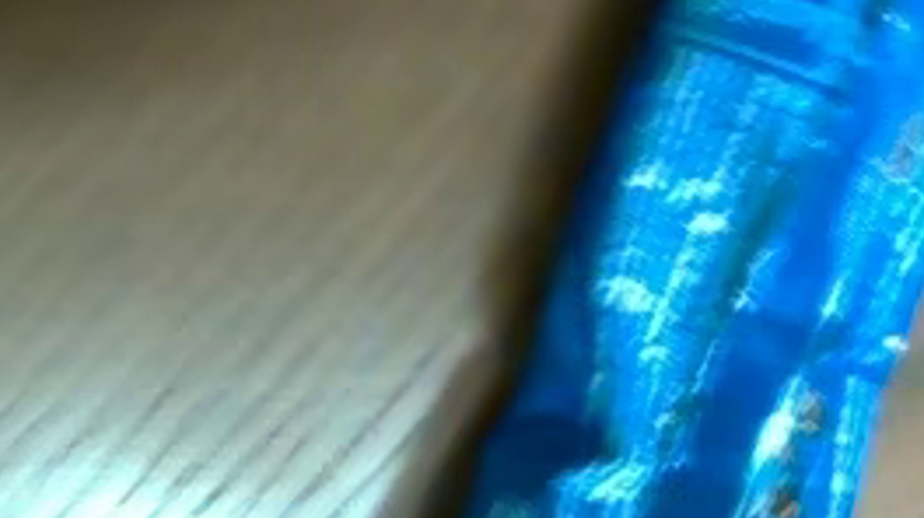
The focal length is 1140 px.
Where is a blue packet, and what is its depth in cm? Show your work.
Location: (680, 439)
Edge pixels: (568, 237), (889, 366)
Size in the image = sqrt((889 - 568)^2 + (366 - 237)^2) = 346 px
True size: about 5.2 cm
Distance = focal length * true size / size in the image = 1140 * 5.2 / 346 = 17.1 cm
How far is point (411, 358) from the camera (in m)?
0.18
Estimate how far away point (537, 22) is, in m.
0.17
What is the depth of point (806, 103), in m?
0.16
